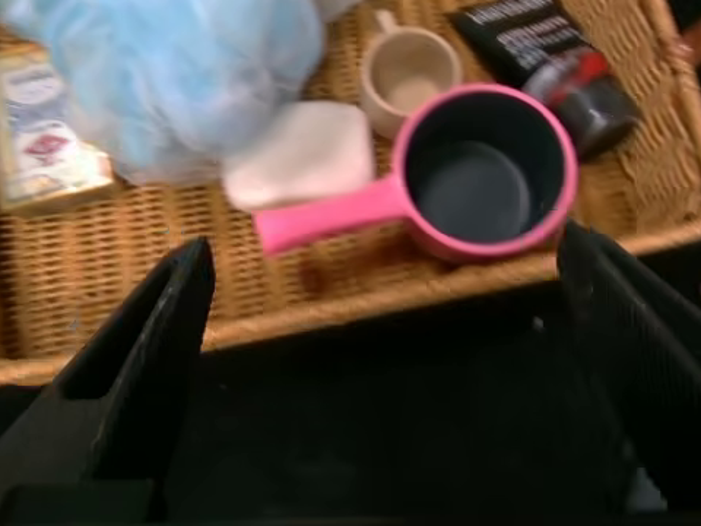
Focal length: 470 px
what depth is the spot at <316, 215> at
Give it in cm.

~22.1 cm

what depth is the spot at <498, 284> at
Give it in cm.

~22.3 cm

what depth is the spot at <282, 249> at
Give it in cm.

~22.0 cm

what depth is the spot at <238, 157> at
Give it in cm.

~25.3 cm

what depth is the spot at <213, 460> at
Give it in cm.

~26.1 cm

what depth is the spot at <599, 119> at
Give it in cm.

~25.7 cm

